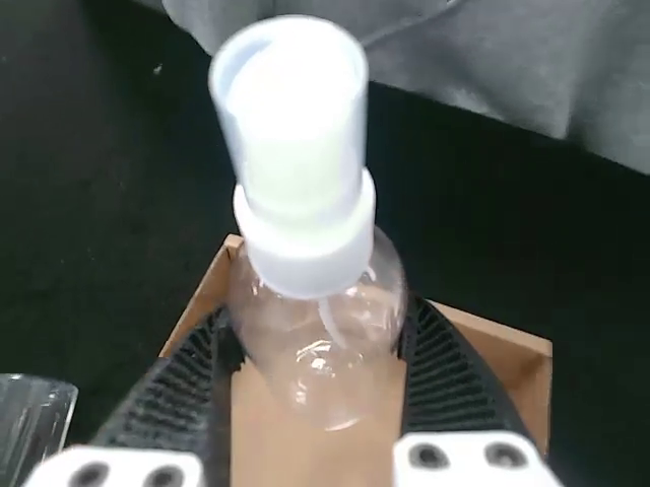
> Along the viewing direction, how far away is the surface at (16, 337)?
25.6 centimetres.
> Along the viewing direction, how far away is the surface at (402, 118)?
33.5 centimetres.
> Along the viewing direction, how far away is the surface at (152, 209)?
29.7 centimetres.
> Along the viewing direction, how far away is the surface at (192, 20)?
34.3 centimetres.
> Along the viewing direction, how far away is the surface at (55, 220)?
29.3 centimetres.
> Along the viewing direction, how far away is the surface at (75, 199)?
30.1 centimetres.
